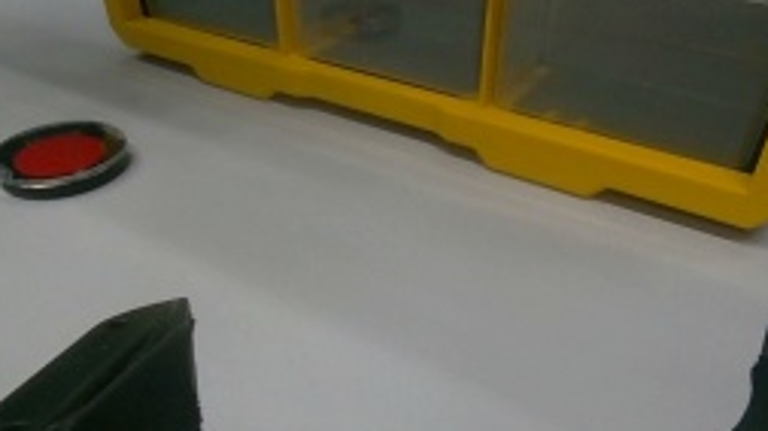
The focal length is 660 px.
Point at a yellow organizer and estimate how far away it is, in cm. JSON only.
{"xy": [614, 59], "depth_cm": 26.8}
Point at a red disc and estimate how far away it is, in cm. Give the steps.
Location: (56, 156)
Endpoints: (16, 156), (104, 156)
Size in the image = 104 − 16 = 88 px
Real size ≈ 4.2 cm
Depth = focal length × real size ÷ size in the image = 660 × 4.2 ÷ 88 = 31.5 cm
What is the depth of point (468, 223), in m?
0.280
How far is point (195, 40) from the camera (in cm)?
37.8
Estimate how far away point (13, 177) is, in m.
0.294
